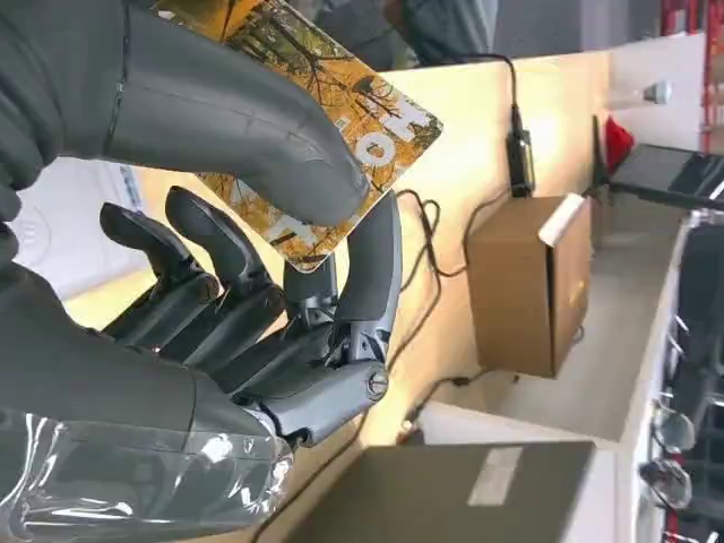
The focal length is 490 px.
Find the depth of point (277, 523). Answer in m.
That's 0.435 metres.
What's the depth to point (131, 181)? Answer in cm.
The depth is 28.2 centimetres.
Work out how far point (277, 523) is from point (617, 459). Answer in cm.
Looks like 32.0 centimetres.
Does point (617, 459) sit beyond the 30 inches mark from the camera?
No
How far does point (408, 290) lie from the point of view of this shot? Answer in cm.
Around 59.0 centimetres.
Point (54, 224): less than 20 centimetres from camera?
No
